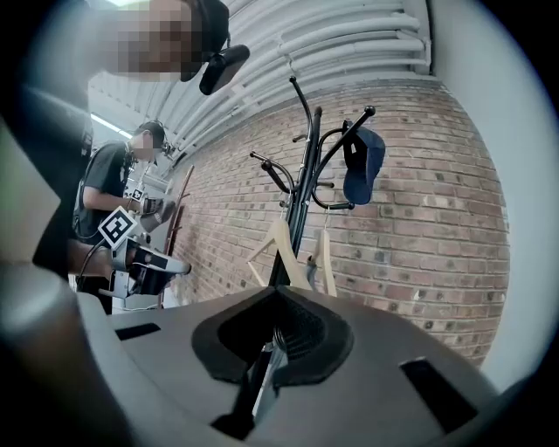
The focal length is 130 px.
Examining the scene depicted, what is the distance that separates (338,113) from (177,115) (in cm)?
255.2

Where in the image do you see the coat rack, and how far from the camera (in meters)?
(306,157), 0.333 meters

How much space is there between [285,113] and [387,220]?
1116 millimetres

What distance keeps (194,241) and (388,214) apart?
1.440m

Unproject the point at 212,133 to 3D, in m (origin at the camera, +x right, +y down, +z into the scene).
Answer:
(-0.947, -1.268, 1.556)

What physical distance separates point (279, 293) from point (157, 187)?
130.79 inches

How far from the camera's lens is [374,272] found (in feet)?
1.345

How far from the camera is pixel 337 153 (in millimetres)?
606

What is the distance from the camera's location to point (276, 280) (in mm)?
288

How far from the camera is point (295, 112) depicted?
0.869m

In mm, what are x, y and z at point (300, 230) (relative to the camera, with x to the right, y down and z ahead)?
(50, 21, 299)

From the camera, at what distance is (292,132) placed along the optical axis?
81.9 cm

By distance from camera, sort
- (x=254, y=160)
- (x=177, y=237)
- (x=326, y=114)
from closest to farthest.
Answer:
(x=326, y=114) < (x=254, y=160) < (x=177, y=237)

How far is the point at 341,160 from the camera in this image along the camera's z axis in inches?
23.04

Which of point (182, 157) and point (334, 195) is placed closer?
point (334, 195)

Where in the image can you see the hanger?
[282,248]

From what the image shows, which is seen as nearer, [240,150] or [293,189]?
[293,189]

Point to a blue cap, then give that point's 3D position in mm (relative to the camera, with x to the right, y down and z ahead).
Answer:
(362, 166), at (274, -185, 377)

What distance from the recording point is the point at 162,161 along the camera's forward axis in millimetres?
2407

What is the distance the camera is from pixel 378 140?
11.80 inches
